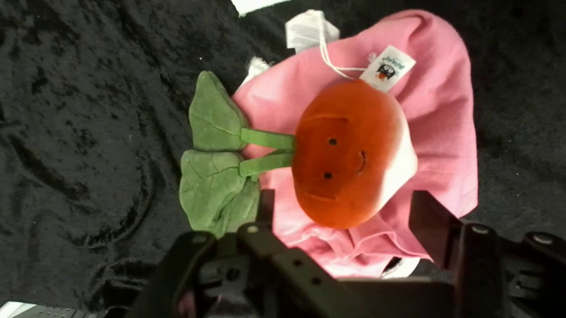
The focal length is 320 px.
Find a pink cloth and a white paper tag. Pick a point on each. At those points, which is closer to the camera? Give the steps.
Pink cloth: pixel (354, 251), depth: about 22.4 cm
White paper tag: pixel (388, 69), depth: about 18.8 cm
Depths: 18.8 < 22.4
Closer to the camera: white paper tag
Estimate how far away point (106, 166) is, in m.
0.307
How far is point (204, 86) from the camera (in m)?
0.237
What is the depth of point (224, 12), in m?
0.239
